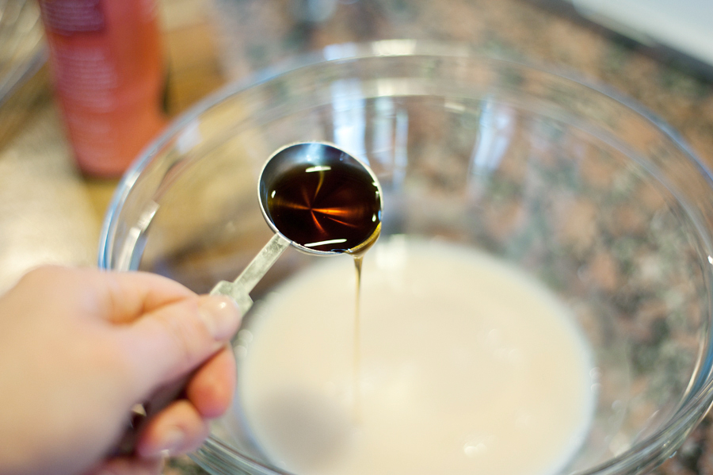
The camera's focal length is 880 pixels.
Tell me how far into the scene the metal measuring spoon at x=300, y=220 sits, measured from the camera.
29.1 centimetres
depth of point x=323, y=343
36.5 centimetres
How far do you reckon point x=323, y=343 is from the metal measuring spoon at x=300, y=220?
8.9 centimetres
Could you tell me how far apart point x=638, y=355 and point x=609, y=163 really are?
8.1 centimetres
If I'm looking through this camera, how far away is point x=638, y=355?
33.7 centimetres
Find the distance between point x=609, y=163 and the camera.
36.6 centimetres
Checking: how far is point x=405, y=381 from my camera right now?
34.9 centimetres
